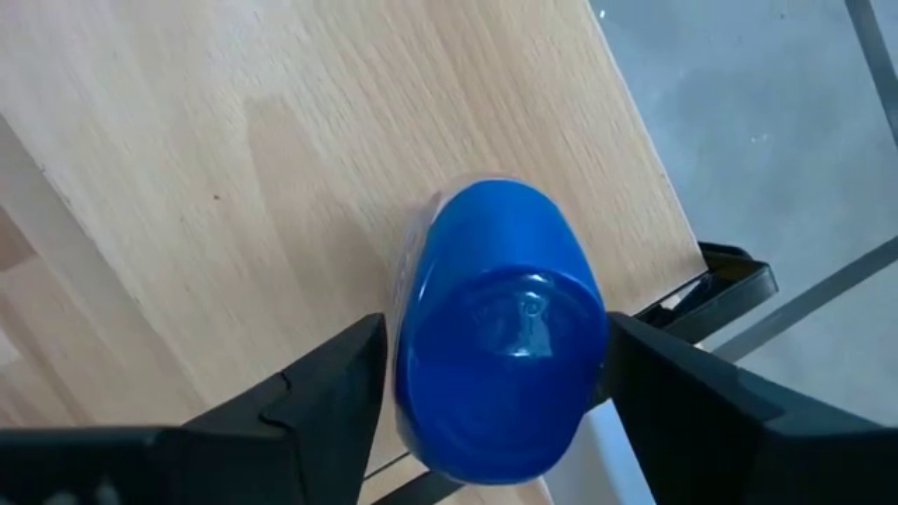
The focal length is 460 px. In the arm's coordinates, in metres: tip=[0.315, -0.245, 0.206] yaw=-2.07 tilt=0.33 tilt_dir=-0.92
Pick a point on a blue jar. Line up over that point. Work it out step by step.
Blue jar: at (500, 330)
Spot straight below the gripper: (502, 329)
Gap right in the picture ≈ -0.005 m
Gap up in the picture ≈ 0.005 m
Picture right, in the arm's axes = (cos(yaw), sin(yaw)) = (cos(-2.07), sin(-2.07)) = (-0.479, -0.878)
Picture up, in the arm's axes = (-sin(yaw), cos(yaw)) = (0.878, -0.479)
Move = gap right · picture right + gap up · picture up = -0.005 · (-0.479, -0.878) + 0.005 · (0.878, -0.479) = (0.007, 0.002) m
Goal = tip + move = (0.315, -0.245) + (0.007, 0.002) = (0.322, -0.243) m
Length of the move = √(0.007² + 0.002²) = 0.007 m
Lined up already (within 0.02 m)? 0.007 < 0.02, so yes
